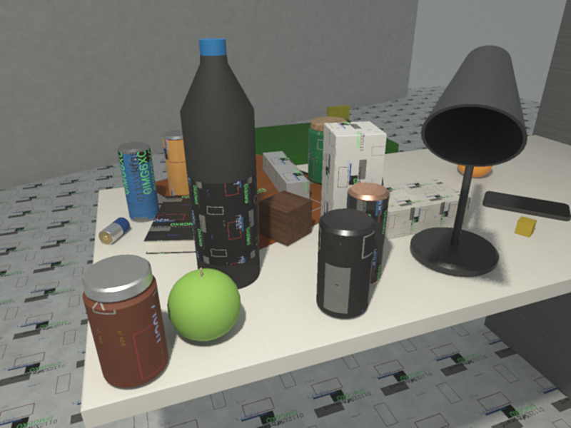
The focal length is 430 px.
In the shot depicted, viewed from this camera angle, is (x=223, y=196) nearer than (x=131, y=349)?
No

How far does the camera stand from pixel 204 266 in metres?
0.57

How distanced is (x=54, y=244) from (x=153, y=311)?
78.89 inches

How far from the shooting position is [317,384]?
1.33 meters

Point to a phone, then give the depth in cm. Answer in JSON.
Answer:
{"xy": [527, 205], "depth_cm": 79.2}

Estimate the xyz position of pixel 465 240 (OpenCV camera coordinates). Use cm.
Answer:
(27.7, 4.0, 65.8)

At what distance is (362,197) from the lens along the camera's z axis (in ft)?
1.72

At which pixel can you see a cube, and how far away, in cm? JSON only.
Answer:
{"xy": [525, 226], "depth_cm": 69.8}

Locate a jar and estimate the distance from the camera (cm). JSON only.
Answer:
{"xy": [125, 319], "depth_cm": 38.7}

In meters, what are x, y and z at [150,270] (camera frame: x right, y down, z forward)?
(-0.128, 0.054, 0.405)

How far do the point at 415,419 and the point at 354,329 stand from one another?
89.4cm

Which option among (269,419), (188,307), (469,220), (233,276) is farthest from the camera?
(269,419)

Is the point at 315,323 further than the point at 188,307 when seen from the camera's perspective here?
Yes

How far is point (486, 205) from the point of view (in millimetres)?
804

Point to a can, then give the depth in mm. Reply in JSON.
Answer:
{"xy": [345, 262], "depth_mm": 480}

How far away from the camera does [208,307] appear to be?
44.8 centimetres

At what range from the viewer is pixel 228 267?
1.825ft

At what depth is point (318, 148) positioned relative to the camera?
871 mm

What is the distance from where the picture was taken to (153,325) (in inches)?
16.22

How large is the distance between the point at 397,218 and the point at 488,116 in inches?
11.84
